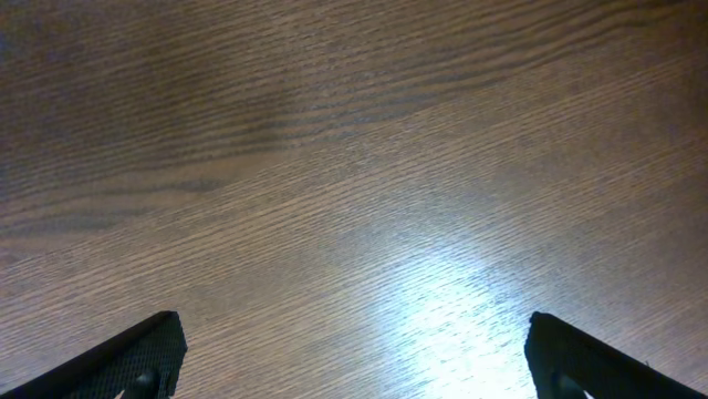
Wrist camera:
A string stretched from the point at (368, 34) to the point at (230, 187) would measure 0.11 m.
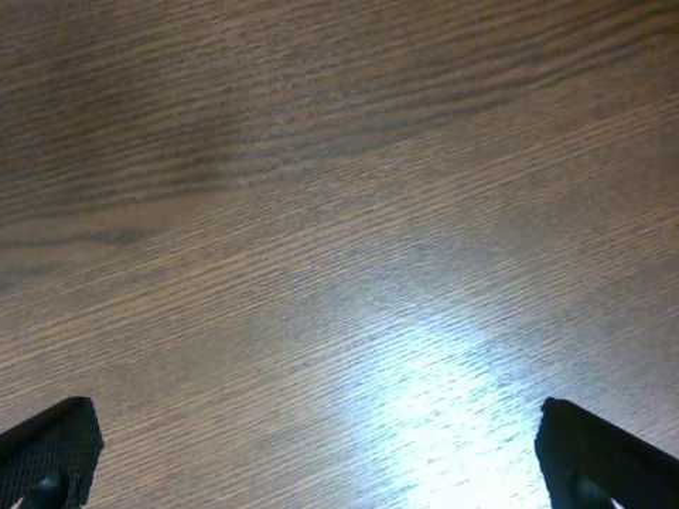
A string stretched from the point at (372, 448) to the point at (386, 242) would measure 0.09 m.
